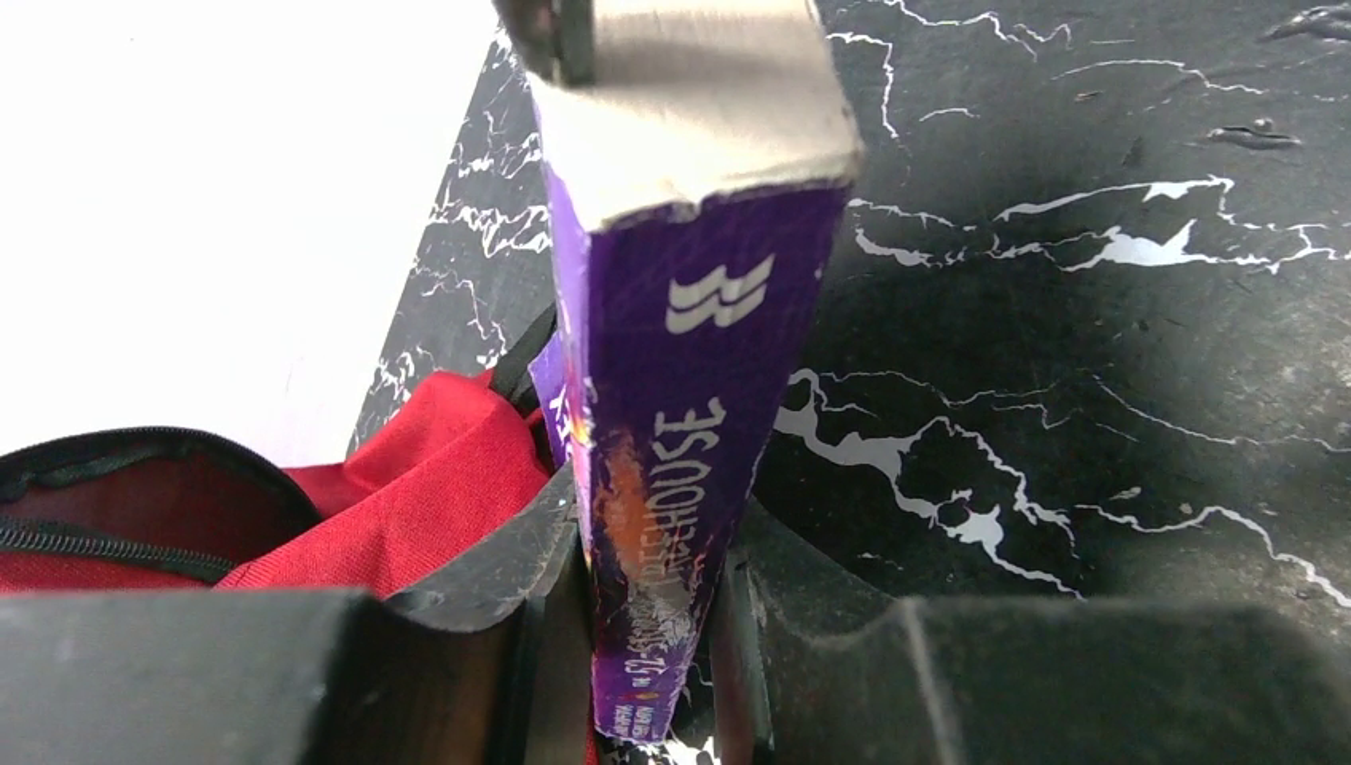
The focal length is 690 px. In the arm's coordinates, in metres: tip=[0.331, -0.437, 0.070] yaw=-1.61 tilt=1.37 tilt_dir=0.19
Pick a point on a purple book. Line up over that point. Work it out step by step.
Purple book: pixel (706, 147)
Spot straight below the gripper: (809, 508)
Gap right in the image ≈ 0.085 m, after correcting for the viewing angle (in raw pixels, the point is left of the landing spot)
Gap up in the image ≈ -0.009 m, after correcting for the viewing angle (in raw pixels, the point is above the landing spot)
Image right, in the arm's axes = (cos(yaw), sin(yaw)) = (cos(-1.61), sin(-1.61)) = (-0.039, -0.999)
Image up, in the arm's axes = (-sin(yaw), cos(yaw)) = (0.999, -0.039)
Move = gap right * image right + gap up * image up = 0.085 * (-0.039, -0.999) + (-0.009) * (0.999, -0.039) = (-0.012, -0.085) m
Target = tip + move = (0.331, -0.437) + (-0.012, -0.085) = (0.319, -0.522) m
Length of the move = sqrt((-0.012)^2 + (-0.085)^2) = 0.086 m
Lined up to begin with (within 0.02 m)? 0.086 >= 0.02, so no
